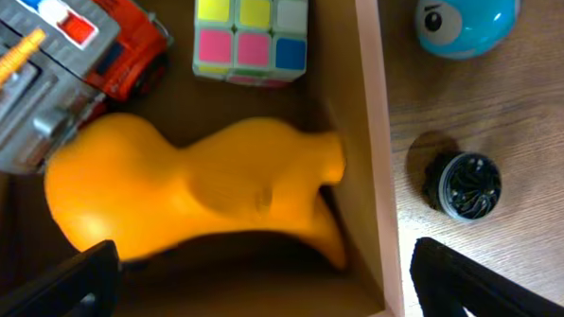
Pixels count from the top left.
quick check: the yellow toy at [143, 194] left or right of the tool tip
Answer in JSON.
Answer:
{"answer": "left"}
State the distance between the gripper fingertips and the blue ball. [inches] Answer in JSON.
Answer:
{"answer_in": 7.7}
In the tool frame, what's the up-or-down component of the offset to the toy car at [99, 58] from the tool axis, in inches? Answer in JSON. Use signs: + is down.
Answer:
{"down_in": -1.9}
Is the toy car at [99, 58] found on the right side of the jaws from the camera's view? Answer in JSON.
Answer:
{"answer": false}
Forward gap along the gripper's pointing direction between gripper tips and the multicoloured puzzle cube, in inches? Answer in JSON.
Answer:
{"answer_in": 3.8}
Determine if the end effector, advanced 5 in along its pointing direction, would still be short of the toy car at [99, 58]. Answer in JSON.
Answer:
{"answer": false}
